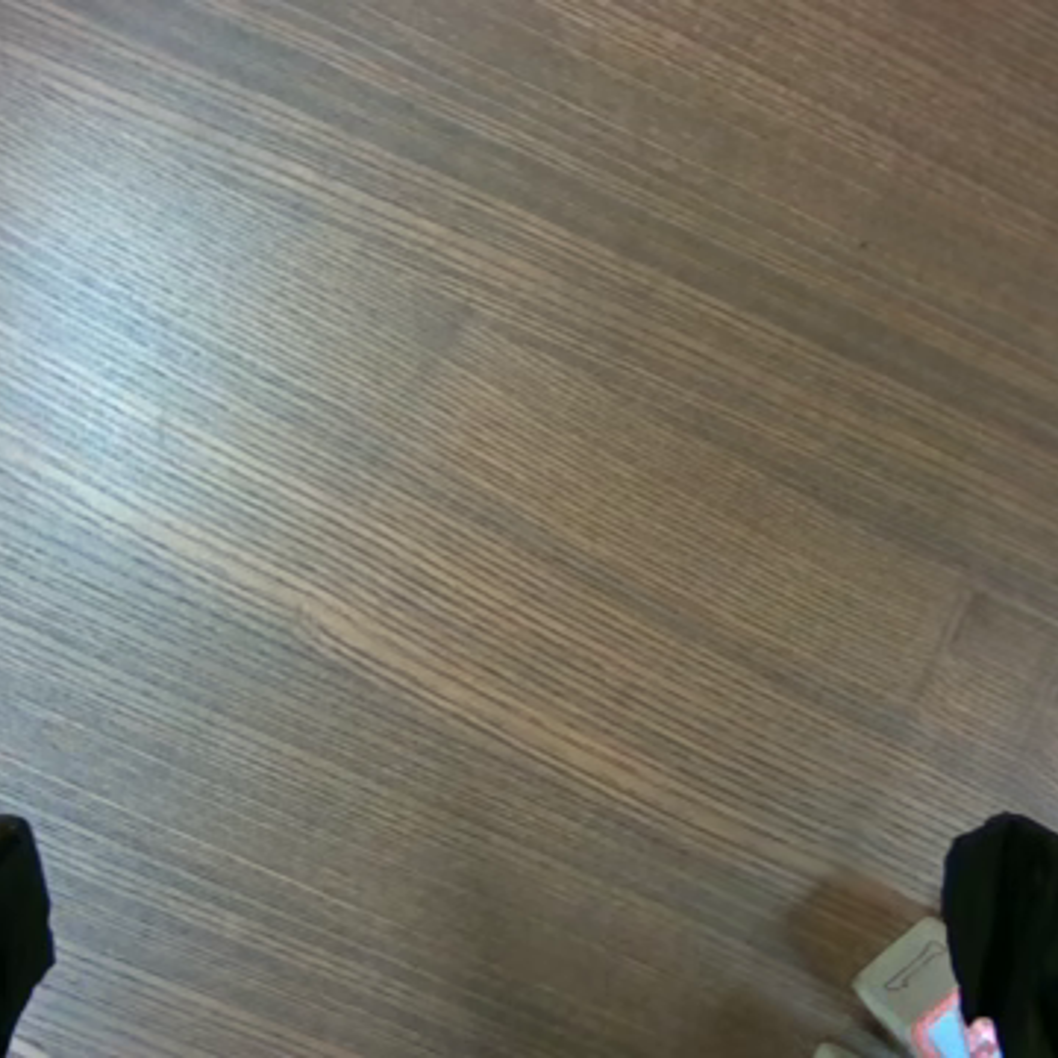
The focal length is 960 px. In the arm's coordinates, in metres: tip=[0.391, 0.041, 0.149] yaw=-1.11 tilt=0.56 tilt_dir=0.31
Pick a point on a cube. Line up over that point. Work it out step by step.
Cube: pixel (909, 985)
Spot straight below the gripper: (449, 715)
Error right in the image ~ 0.120 m
Error up in the image ~ -0.067 m
Image right, in the arm's axes = (cos(yaw), sin(yaw)) = (cos(-1.11), sin(-1.11)) = (0.445, -0.896)
Image up, in the arm's axes = (-sin(yaw), cos(yaw)) = (0.896, 0.445)
Move = error right * image right + error up * image up = 0.120 * (0.445, -0.896) + (-0.067) * (0.896, 0.445) = (-0.007, -0.137) m
New position = tip + move = (0.391, 0.041) + (-0.007, -0.137) = (0.384, -0.096) m
Distance to move = sqrt((-0.007)**2 + (-0.137)**2) = 0.137 m
Lined up to begin with (within 0.02 m)? 0.137 >= 0.02, so no
